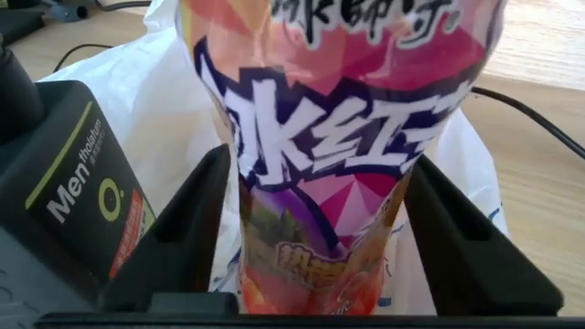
From the camera's viewpoint, the farther of pixel [38, 41] and pixel [105, 163] is pixel [38, 41].
Of pixel [126, 32] and pixel [483, 105], the more distant from the viewpoint is pixel [126, 32].
Pixel [71, 264] appears at a camera distance of eight centimetres.
Pixel [80, 202] and pixel [126, 32] are thirty-seven centimetres apart.
Pixel [582, 81] sits twenty-nine centimetres from the camera.
Pixel [582, 81] lies at a distance from pixel [71, 264] of about forty-one centimetres.
From where the picture was taken, pixel [80, 202] is about nine centimetres away.
Measured in 3D, the distance from pixel [483, 105] to pixel [105, 163] is twenty-eight centimetres.
